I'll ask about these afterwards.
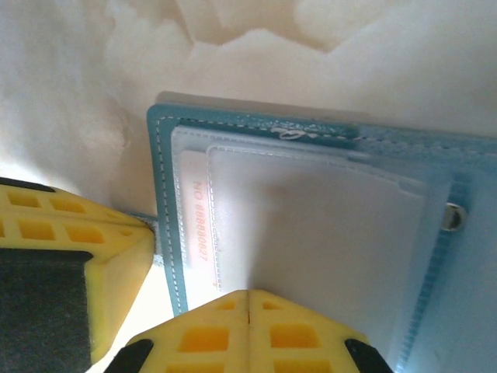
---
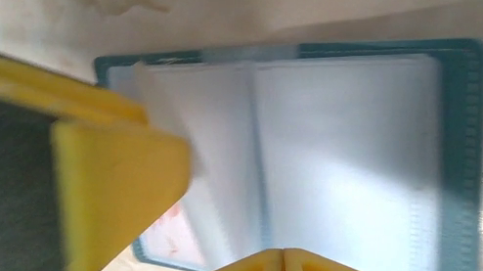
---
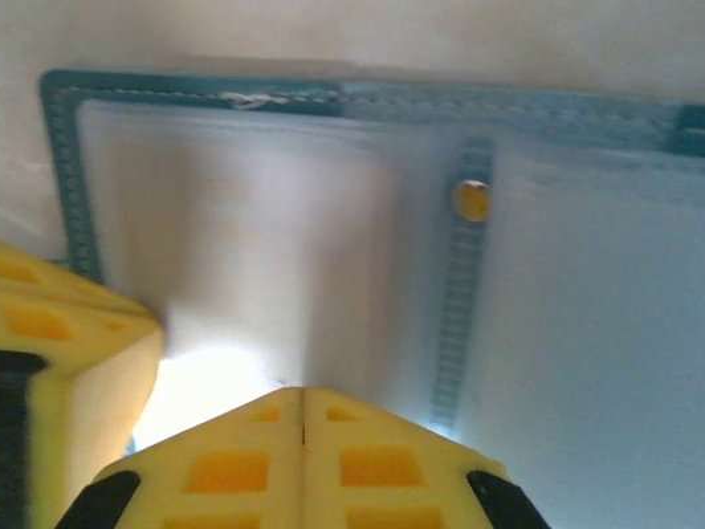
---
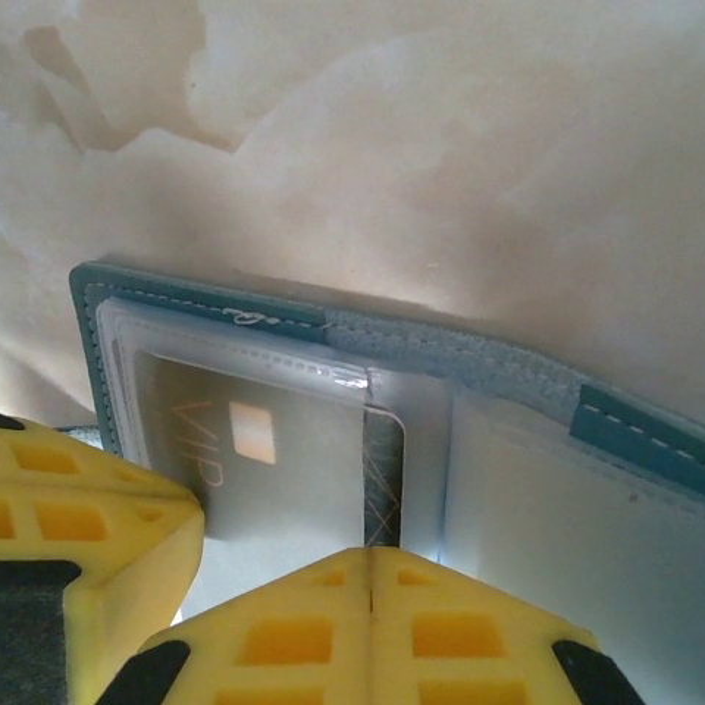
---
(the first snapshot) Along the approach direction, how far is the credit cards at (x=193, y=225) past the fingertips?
1.5cm
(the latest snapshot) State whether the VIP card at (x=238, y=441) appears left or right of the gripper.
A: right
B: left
B: left
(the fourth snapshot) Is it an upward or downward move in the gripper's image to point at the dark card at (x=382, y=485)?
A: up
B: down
A: up
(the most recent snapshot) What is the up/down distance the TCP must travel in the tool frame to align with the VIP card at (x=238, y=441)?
1.4cm up
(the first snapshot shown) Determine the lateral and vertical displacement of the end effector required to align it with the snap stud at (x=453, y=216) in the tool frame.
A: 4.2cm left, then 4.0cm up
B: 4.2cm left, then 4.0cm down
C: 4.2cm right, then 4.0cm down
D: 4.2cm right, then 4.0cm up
D: 4.2cm right, then 4.0cm up
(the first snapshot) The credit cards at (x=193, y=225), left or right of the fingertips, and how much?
1.8cm left
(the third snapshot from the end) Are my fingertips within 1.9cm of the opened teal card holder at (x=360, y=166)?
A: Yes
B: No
B: No
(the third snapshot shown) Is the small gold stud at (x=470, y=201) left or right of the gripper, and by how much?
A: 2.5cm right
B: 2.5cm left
A: 2.5cm right
